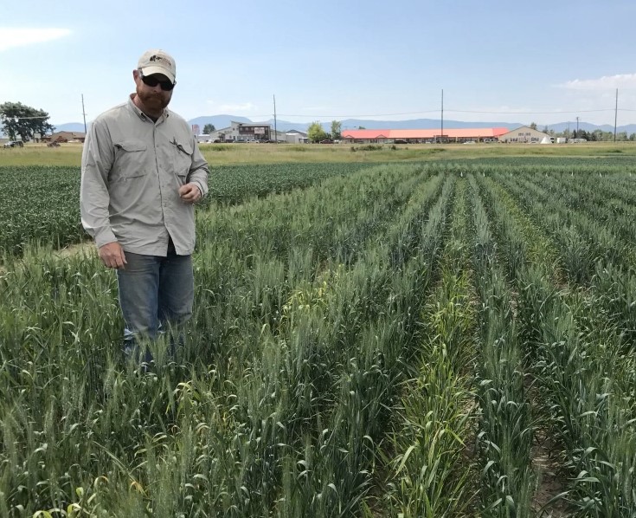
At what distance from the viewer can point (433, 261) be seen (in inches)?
271

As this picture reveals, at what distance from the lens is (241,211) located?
10.5 meters

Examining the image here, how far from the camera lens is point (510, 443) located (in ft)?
7.79

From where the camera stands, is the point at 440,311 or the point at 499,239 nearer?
the point at 440,311

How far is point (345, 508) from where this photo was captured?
200cm

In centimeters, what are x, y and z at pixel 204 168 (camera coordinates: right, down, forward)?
(-81, -64, 351)

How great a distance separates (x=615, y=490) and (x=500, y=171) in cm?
2897

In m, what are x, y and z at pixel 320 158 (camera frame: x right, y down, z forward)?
(0.28, -11.04, 53.91)

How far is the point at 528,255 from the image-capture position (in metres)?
7.63

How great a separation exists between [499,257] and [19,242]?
8.39 meters

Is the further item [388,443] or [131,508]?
[388,443]

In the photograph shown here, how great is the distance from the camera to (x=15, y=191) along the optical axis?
16672 mm

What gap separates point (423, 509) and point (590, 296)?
3.89 m

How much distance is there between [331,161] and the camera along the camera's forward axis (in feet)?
168

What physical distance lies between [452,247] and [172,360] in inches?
204

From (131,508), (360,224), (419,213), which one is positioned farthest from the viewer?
(419,213)

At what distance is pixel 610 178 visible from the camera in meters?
20.7

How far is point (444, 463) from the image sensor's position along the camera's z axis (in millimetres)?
2496

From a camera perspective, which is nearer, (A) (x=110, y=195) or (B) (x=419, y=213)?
(A) (x=110, y=195)

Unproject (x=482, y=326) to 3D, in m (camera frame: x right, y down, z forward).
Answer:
(1.38, 0.56, 4.14)

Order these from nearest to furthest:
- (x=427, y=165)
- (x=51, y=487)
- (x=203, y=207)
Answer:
(x=51, y=487)
(x=203, y=207)
(x=427, y=165)

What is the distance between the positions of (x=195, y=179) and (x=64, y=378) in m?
1.46

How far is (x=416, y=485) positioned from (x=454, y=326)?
217 centimetres
